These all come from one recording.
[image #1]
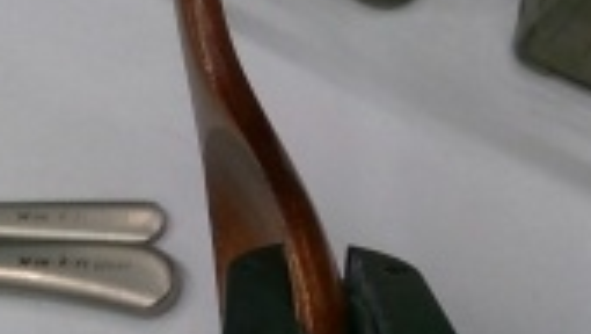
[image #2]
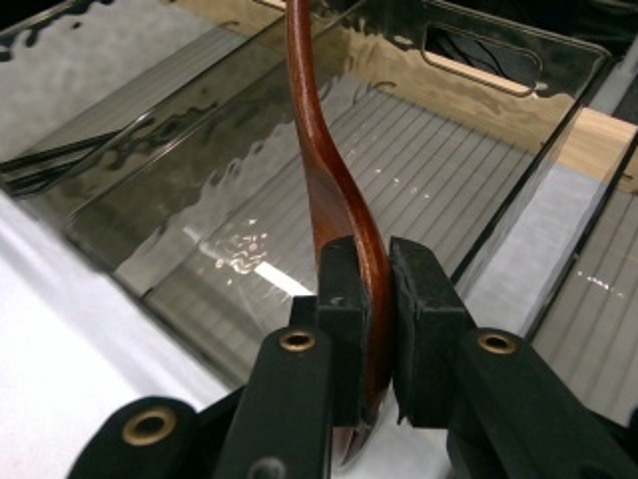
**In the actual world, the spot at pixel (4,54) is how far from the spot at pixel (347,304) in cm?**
34.4 cm

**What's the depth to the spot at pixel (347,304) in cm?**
7.4 cm

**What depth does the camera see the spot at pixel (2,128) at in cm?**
32.1 cm

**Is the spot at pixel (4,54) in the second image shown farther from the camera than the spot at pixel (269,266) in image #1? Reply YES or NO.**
YES

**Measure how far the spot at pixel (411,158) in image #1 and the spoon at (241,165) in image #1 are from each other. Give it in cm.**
9.9 cm

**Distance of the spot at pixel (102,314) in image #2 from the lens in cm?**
25.1 cm

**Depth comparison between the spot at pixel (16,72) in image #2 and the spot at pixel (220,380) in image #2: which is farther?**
the spot at pixel (16,72) in image #2

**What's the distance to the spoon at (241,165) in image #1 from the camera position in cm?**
10.5 cm

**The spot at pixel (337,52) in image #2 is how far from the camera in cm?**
29.8 cm

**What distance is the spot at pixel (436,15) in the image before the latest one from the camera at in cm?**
23.0 cm

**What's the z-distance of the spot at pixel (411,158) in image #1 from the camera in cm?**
19.7 cm

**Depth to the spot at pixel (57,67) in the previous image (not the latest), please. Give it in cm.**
23.1 cm

